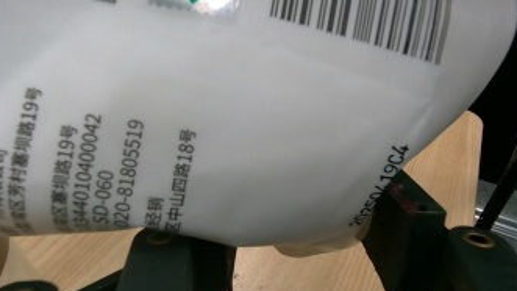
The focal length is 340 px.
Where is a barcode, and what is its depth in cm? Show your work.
Location: (386, 10)
Opposite edges: (281, 19), (449, 19)
Span in the image = 449 − 281 = 168 px
Physical span ≈ 2.7 cm
Depth = focal length × physical span ÷ span in the image = 340 × 2.7 ÷ 168 = 5.5 cm
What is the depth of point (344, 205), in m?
0.063
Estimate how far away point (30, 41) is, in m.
0.046
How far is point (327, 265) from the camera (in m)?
0.188
